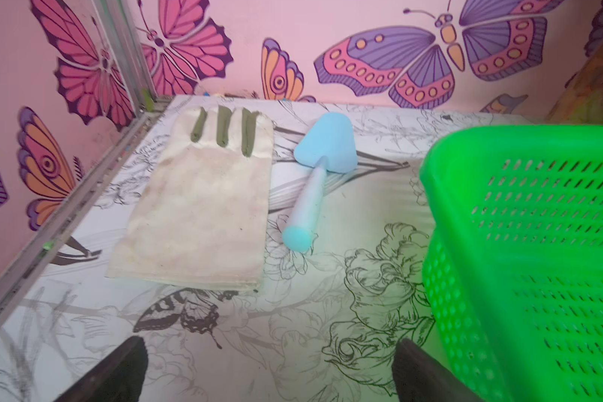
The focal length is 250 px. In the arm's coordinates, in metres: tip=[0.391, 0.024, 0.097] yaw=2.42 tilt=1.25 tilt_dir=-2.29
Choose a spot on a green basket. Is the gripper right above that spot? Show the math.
Green basket: at (533, 266)
Where the gripper would land: (272, 399)
Error right in the image ≈ 0.220 m
Error up in the image ≈ 0.084 m
Image right, in the arm's axes = (cos(yaw), sin(yaw)) = (cos(2.42), sin(2.42)) = (-0.751, 0.661)
Image up, in the arm's axes = (-sin(yaw), cos(yaw)) = (-0.661, -0.751)
Move = error right · image right + error up · image up = 0.220 · (-0.751, 0.661) + 0.084 · (-0.661, -0.751) = (-0.221, 0.082) m
Target = tip + move = (0.391, 0.024) + (-0.221, 0.082) = (0.170, 0.106) m
Distance to move = √((-0.221)² + 0.082²) = 0.236 m
Lined up (within 0.02 m)? 0.236 ≥ 0.02, so no
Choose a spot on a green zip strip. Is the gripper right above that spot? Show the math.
Green zip strip: at (196, 134)
Where the gripper would land: (272, 399)
Error right in the image ≈ -0.092 m
Error up in the image ≈ 0.251 m
Image right, in the arm's axes = (cos(yaw), sin(yaw)) = (cos(2.42), sin(2.42)) = (-0.751, 0.661)
Image up, in the arm's axes = (-sin(yaw), cos(yaw)) = (-0.661, -0.751)
Move = error right · image right + error up · image up = -0.092 · (-0.751, 0.661) + 0.251 · (-0.661, -0.751) = (-0.097, -0.249) m
Target = tip + move = (0.391, 0.024) + (-0.097, -0.249) = (0.294, -0.225) m
Distance to move = √((-0.097)² + (-0.249)²) = 0.267 m
Lined up (within 0.02 m)? 0.267 ≥ 0.02, so no
